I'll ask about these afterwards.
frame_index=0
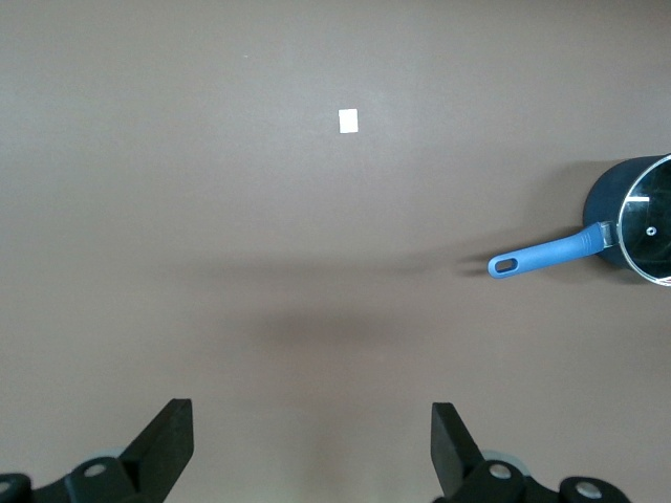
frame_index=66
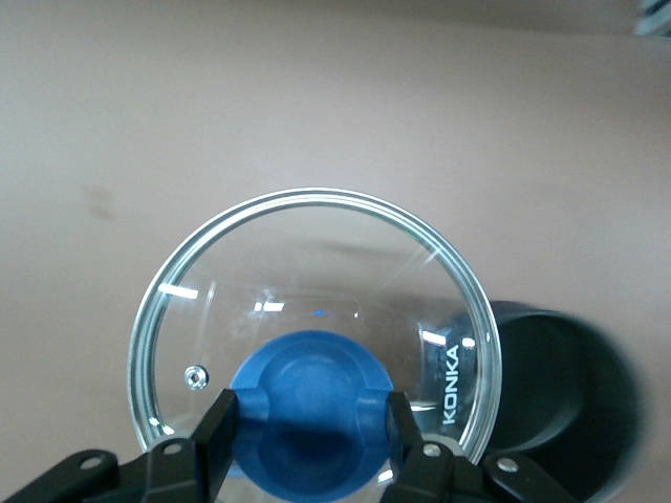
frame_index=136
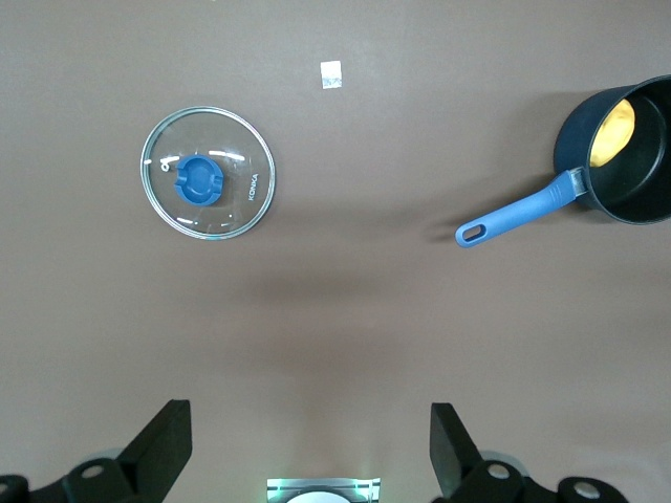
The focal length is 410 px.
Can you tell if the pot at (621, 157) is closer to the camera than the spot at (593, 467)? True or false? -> True
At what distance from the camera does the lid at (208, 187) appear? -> Around 493mm
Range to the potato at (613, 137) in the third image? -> Around 500mm
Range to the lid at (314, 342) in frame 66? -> Around 155mm
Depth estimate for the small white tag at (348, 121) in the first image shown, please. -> Around 554mm
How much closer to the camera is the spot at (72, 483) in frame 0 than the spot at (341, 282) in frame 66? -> 282mm
